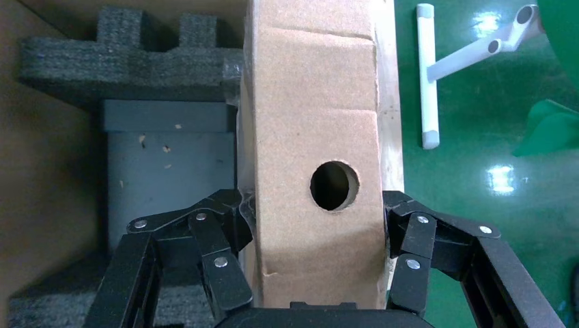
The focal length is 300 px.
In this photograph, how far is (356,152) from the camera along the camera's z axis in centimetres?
11.6

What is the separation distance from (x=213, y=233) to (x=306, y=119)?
0.053 meters

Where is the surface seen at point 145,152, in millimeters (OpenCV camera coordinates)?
(-198, -21, 402)

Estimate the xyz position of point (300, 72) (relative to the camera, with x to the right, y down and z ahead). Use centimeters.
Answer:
(0.3, -3.6, 11.3)

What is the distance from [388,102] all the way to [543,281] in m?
0.440

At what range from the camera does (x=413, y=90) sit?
0.463 m

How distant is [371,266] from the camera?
116mm

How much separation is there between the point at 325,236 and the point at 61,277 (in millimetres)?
359

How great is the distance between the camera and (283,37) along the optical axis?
0.112 meters

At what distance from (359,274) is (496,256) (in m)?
0.046

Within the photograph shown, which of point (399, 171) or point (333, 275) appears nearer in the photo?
point (333, 275)

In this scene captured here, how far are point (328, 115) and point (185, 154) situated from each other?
337mm

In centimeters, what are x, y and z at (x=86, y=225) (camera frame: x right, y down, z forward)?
(-26.8, 7.7, 38.6)

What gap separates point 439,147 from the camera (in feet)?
1.566

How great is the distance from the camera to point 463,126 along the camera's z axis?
481 mm

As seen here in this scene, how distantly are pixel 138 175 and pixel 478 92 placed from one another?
1.754ft

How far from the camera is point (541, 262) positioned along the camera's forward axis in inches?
20.85

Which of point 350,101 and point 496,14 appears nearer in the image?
point 350,101

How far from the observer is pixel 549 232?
52.8cm

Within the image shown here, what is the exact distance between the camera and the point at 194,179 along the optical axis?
41.5 centimetres
